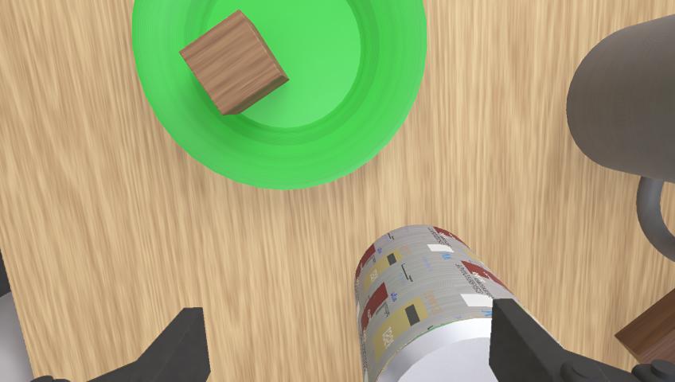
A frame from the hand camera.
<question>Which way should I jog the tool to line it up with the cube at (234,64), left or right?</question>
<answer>left</answer>
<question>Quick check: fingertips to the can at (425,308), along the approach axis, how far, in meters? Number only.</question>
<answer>0.027</answer>
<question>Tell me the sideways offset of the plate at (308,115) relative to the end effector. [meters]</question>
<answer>left by 0.019</answer>
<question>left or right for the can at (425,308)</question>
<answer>right</answer>
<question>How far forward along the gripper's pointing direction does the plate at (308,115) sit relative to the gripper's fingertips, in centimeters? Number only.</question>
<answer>11.8</answer>
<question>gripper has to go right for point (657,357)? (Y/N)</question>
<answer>Y</answer>
